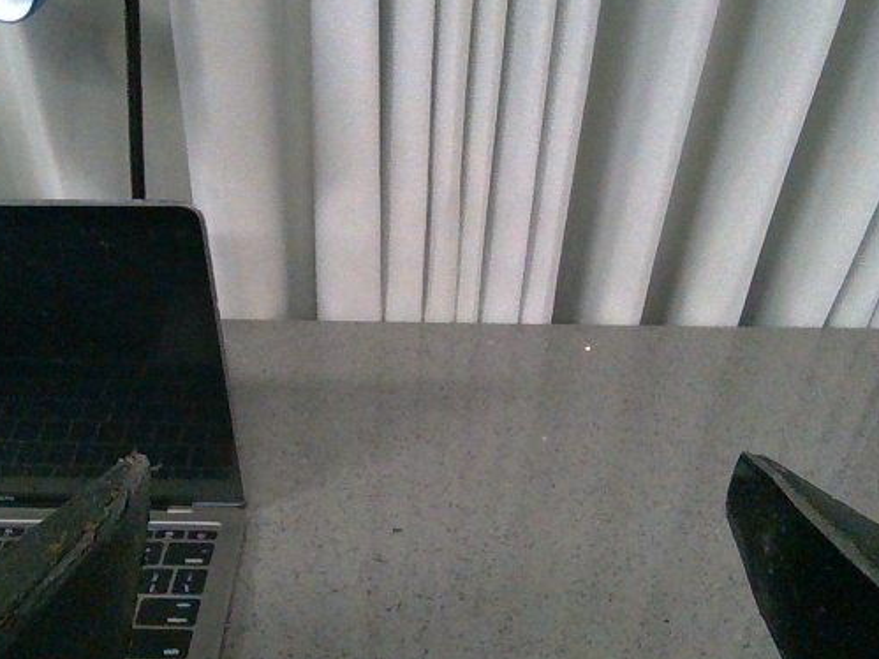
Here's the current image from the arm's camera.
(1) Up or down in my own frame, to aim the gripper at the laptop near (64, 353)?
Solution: down
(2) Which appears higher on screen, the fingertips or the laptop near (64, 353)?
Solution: the laptop near (64, 353)
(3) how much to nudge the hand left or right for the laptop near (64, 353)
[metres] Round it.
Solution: 0.17 to the left
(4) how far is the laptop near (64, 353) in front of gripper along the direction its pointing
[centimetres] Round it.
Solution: 23
